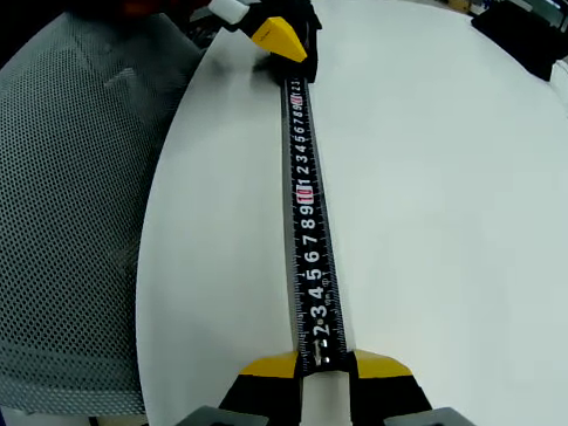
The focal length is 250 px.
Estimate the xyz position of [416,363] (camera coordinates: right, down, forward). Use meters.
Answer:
(0.072, 0.084, 0.106)

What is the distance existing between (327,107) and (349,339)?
0.184 metres

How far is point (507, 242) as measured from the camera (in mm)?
125

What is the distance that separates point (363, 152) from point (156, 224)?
0.166 meters

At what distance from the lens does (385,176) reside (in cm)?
16.3

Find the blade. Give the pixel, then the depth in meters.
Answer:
(306,218), 0.144 meters

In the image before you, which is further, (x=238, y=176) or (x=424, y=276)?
(x=238, y=176)

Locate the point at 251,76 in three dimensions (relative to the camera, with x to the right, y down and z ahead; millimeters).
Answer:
(-40, -152, 246)

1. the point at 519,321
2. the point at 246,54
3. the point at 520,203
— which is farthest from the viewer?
the point at 246,54

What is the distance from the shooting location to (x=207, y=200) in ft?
0.577

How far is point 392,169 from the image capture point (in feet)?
0.542

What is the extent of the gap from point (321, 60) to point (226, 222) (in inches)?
8.47

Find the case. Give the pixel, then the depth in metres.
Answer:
(312, 62), 0.202 metres

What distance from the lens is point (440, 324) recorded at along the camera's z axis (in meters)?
0.113

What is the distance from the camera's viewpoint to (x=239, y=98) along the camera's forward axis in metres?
0.228

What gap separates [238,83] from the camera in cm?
24.4

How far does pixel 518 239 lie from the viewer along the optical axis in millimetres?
124

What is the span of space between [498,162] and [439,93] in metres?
0.098

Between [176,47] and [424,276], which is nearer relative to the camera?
[424,276]
